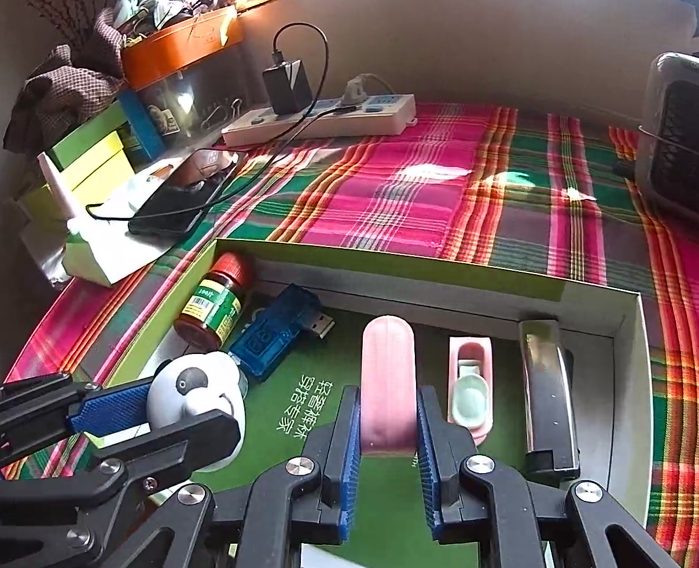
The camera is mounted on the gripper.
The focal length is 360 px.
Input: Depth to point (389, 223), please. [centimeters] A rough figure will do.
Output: 24
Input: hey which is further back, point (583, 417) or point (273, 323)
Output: point (273, 323)
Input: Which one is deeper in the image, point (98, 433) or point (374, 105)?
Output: point (374, 105)
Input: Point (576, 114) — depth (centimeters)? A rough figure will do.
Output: 34
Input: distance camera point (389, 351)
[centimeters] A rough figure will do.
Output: 12
